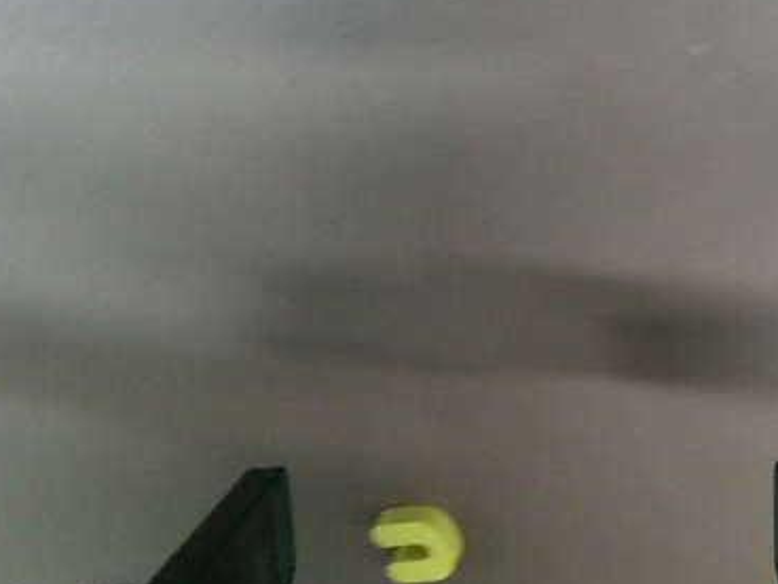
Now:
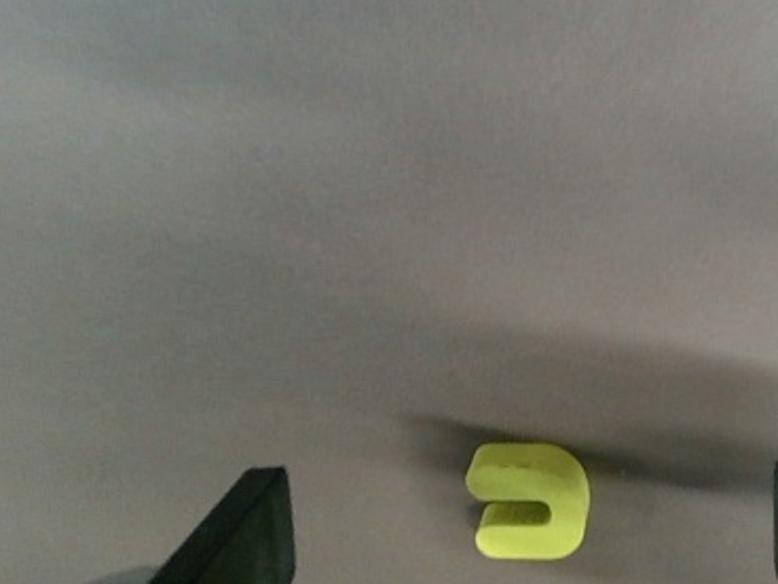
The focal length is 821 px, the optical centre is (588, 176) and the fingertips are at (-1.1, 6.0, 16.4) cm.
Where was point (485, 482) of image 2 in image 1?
[387, 535]
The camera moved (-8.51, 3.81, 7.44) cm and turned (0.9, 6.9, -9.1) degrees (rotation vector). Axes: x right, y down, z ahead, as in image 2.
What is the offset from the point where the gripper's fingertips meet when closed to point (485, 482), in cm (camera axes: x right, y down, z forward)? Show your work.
In image 1: (387, 535)
Lens distortion: small
Without the rotation = (387, 535) rotated by (-0.9, -6.9, 9.1) degrees = (218, 520)
Disparity in x = 218 − 485 = -267 px
Pixels from centre = 218 − 588 = -370 px
Depth = (focal length × move right − pixels from centre × move ahead) / disparity = (821 × (-8.51) − (-370) × 7.44) / (-267) = (-6986.71 − (-2752.8)) / (-267) = -4233.91 / (-267) = 15.9 cm
Right of the camera = (x − centre x) × depth / focal length = (485 − 588) × 15.9 / 821 = -2.0 cm
Down from the camera = (y − centre y) × depth / focal length = (482 − 176) × 15.9 / 821 = 5.9 cm
Offset = (right, down, depth) − fingertips = (-2.0, 5.9, 15.9) − (-1.1, 6.0, 16.4) = (-0.9, -0.1, -0.5) cm
Between the fingers? yes
